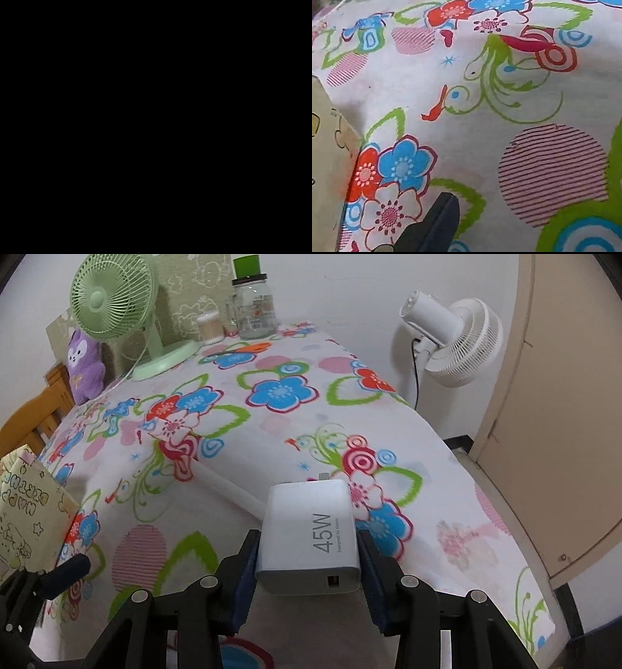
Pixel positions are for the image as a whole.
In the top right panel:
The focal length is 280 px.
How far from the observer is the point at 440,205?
0.345ft

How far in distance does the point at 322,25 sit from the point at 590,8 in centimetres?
42.6

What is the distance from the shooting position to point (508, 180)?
135mm

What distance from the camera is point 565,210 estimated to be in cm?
11.6

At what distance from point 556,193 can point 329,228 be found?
0.407 ft

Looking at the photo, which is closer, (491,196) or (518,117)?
(491,196)

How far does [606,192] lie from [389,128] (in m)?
0.141

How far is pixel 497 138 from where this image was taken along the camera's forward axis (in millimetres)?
154

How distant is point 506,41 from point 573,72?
6.2 cm

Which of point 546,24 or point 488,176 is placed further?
point 546,24

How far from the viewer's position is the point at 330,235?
13.2 cm

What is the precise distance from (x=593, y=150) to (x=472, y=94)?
87 millimetres

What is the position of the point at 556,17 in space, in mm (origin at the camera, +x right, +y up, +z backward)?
(75, 96, -220)

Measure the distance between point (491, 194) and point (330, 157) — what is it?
9.5 centimetres

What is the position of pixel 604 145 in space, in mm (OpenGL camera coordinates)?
(71, -11, -130)

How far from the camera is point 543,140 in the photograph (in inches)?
5.68

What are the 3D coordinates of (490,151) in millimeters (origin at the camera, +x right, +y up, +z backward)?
(13, -14, -150)

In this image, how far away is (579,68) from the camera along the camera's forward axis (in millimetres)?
171

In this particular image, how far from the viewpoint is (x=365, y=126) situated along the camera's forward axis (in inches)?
7.68

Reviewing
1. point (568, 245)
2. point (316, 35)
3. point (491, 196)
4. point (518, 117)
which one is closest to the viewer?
point (568, 245)

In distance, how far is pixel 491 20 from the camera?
0.244 metres

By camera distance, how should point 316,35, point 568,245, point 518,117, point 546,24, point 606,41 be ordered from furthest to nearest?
1. point 316,35
2. point 546,24
3. point 606,41
4. point 518,117
5. point 568,245

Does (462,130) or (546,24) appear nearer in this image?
(462,130)
